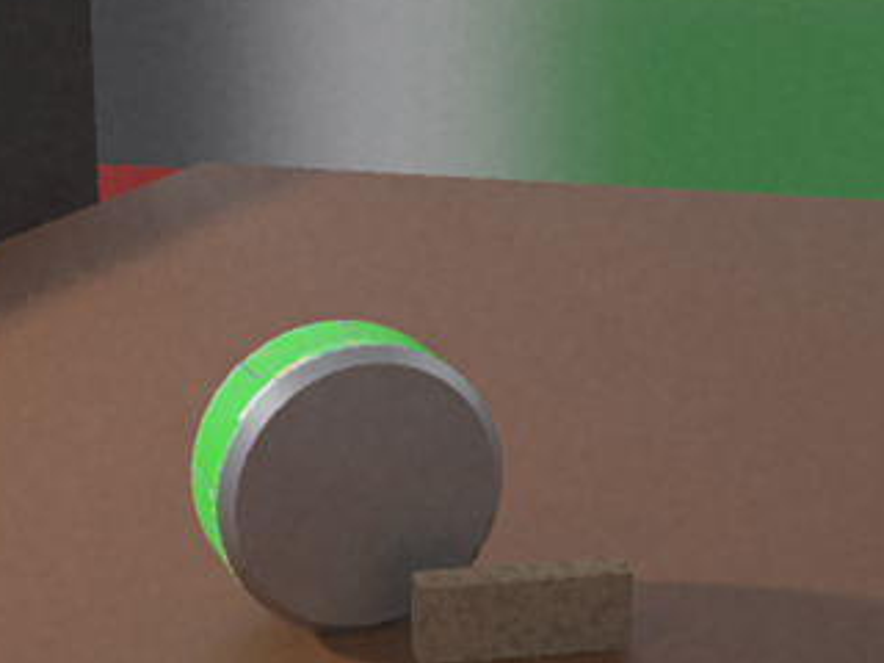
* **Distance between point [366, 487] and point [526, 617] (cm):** 5.6 cm
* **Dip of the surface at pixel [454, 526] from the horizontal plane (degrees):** 90 degrees
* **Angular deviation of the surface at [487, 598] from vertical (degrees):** 1 degree
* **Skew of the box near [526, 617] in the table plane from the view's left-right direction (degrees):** 13 degrees
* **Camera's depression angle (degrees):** 16 degrees
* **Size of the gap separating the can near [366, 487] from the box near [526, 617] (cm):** 1.2 cm
